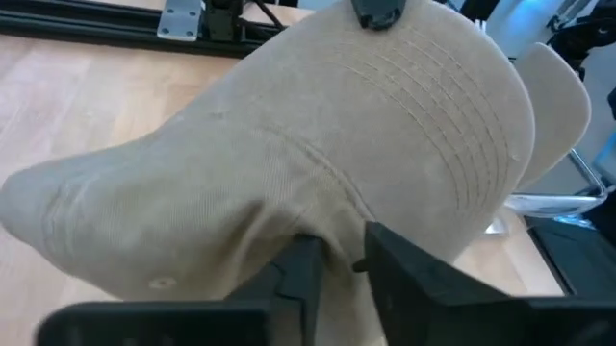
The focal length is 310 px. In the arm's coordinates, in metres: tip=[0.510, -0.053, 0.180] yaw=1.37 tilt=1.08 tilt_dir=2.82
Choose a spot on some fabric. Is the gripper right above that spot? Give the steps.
Fabric: at (288, 173)
Where the gripper would land: (339, 230)
Offset right in the image ≈ -0.020 m
Offset up in the image ≈ 0.016 m
Image right, in the arm's axes = (cos(yaw), sin(yaw)) = (cos(1.37), sin(1.37)) = (0.199, 0.980)
Image up, in the arm's axes = (-sin(yaw), cos(yaw)) = (-0.980, 0.199)
Move = offset right · image right + offset up · image up = -0.020 · (0.199, 0.980) + 0.016 · (-0.980, 0.199) = (-0.020, -0.016) m
Target = tip + move = (0.510, -0.053) + (-0.020, -0.016) = (0.490, -0.069) m
Distance to move = √((-0.020)² + (-0.016)²) = 0.026 m
Lined up (within 0.02 m)? 0.026 ≥ 0.02, so no
